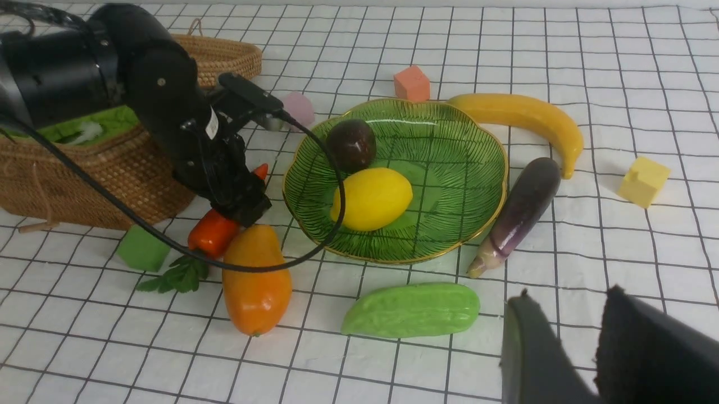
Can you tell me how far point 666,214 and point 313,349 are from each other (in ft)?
1.29

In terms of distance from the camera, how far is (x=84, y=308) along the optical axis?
1.763 feet

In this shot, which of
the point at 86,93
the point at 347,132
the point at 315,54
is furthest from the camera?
the point at 315,54

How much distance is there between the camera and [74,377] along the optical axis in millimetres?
488

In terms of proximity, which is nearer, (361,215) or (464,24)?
(361,215)

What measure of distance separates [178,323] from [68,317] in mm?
121

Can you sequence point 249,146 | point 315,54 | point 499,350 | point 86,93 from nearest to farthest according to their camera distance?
point 86,93
point 499,350
point 249,146
point 315,54

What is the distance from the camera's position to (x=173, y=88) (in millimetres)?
391

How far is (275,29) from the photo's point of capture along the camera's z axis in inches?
33.91

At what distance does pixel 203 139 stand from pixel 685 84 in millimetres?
614

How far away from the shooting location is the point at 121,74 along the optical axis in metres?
0.37

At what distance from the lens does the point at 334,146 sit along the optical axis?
578mm

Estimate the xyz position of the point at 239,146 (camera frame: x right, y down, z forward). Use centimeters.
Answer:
(-12.7, -6.3, 49.6)

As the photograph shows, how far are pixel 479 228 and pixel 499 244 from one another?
2.6 centimetres

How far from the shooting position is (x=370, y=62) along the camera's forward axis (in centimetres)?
77.3

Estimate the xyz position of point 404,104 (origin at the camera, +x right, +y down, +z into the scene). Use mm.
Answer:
(43, -136, 647)

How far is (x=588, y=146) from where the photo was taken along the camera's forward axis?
61.7 centimetres

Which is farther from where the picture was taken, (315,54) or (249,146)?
(315,54)

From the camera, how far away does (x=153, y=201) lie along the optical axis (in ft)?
1.86

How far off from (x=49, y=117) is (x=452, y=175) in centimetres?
40.9

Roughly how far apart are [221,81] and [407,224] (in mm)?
246

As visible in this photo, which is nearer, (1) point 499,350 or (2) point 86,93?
(2) point 86,93

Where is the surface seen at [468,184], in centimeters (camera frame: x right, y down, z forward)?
(11.5, -3.1, 59.4)
